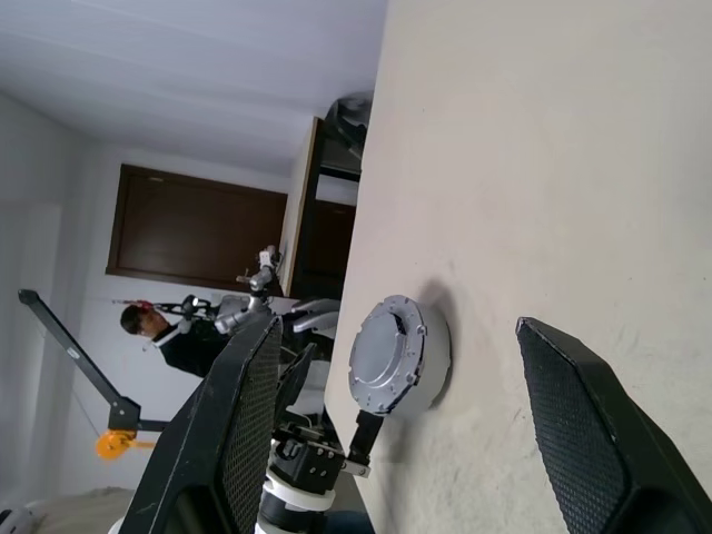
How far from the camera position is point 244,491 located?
7.2 centimetres

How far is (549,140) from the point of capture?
23.2 centimetres

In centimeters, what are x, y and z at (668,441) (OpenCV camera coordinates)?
(4.9, 2.7, 6.7)

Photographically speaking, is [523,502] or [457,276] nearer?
[523,502]

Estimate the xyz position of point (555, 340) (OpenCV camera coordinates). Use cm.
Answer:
(4.1, 1.5, 8.8)

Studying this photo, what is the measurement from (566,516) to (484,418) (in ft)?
0.61

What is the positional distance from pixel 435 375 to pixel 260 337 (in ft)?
0.76

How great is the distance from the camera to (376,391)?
0.33m

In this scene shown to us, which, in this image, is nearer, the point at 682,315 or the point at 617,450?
the point at 617,450

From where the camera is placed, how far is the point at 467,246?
0.30 meters

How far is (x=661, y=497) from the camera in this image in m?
0.06

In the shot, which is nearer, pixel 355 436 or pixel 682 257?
pixel 682 257

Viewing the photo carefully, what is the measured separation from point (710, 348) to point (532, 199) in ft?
0.39

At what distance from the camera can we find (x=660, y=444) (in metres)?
0.07

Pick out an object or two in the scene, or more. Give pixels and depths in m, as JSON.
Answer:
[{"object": "grey lid", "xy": [385, 353], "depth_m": 0.323}]

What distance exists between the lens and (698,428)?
13.8 cm

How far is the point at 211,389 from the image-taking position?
0.07 metres

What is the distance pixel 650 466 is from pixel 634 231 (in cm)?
13.5
